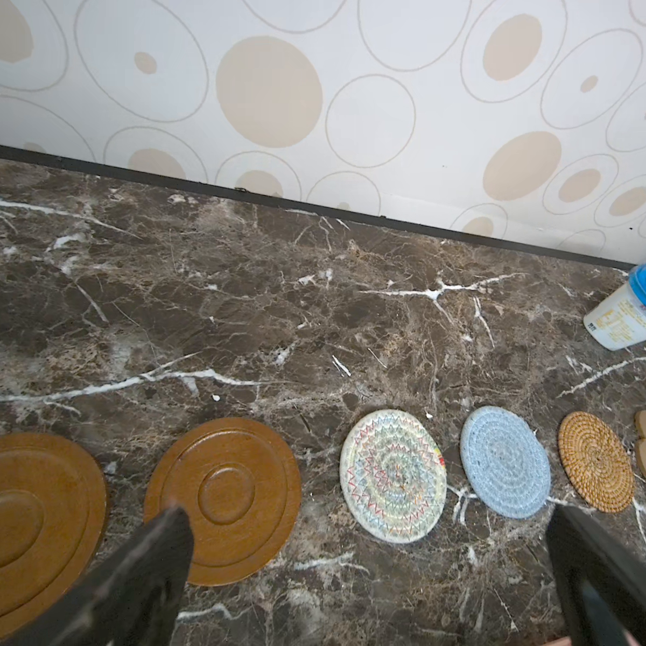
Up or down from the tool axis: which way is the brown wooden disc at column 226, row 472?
Down.
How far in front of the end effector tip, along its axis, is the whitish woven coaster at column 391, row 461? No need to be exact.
18 centimetres.
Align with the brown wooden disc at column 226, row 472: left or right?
Left.
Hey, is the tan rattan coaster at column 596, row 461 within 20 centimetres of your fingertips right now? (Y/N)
N.
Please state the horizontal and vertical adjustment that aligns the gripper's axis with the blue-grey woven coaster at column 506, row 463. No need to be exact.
Right: 14 centimetres / down: 20 centimetres.
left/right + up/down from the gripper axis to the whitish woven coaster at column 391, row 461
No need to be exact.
Right: 2 centimetres / down: 17 centimetres.
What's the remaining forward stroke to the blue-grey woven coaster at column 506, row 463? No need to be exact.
21 centimetres.
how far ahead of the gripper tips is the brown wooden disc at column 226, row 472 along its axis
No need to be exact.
14 centimetres.
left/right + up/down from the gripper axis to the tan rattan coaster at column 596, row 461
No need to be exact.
Right: 26 centimetres / down: 24 centimetres.
